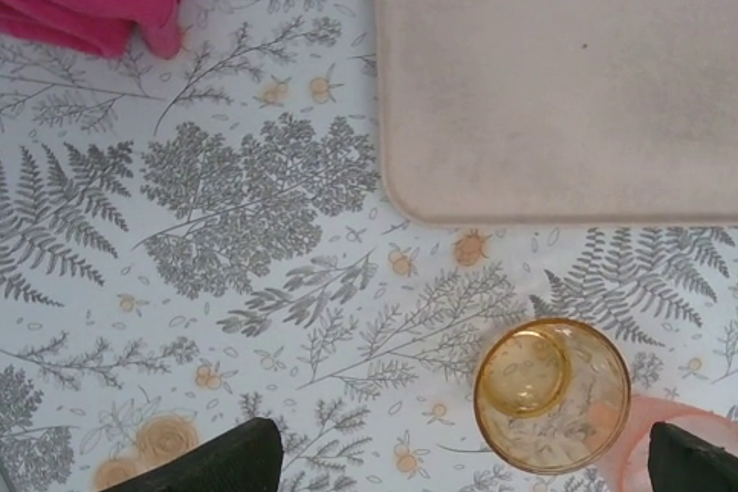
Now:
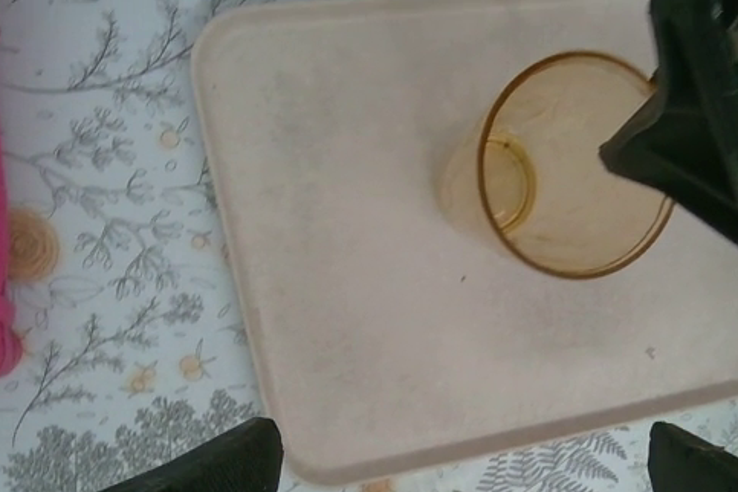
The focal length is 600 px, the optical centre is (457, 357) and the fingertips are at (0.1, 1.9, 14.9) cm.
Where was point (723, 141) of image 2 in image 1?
out of view
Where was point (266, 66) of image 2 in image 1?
out of view
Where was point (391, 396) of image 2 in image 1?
[499, 152]
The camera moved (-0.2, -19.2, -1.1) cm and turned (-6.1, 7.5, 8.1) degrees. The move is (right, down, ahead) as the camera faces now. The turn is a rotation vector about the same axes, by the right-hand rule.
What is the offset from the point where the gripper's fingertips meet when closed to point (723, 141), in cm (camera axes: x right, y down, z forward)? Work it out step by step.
Same point in image 1: out of view, so can't triangulate
Depth by eye ≈ 15.4 cm
Right of the camera = (x − centre x) × depth / focal length = (723 − 457) × 15.4 / 600 = 6.8 cm
Down from the camera = (y − centre y) × depth / focal length = (141 − 357) × 15.4 / 600 = -5.5 cm
Offset = (right, down, depth) − fingertips = (6.8, -5.5, 15.4) − (0.1, 1.9, 14.9) = (6.7, -7.4, 0.5) cm
Would closing now pinch that exact spot? no
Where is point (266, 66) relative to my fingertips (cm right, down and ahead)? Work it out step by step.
Same point in image 1: out of view, so can't triangulate
Depth by eye ≈ 31.6 cm
Right of the camera ≈ -10.1 cm
Down from the camera ≈ -15.5 cm
Offset = (right, down, depth) − fingertips = (-10.1, -15.5, 31.6) − (0.1, 1.9, 14.9) = (-10.2, -17.4, 16.7) cm
Would closing now pinch that exact spot? no
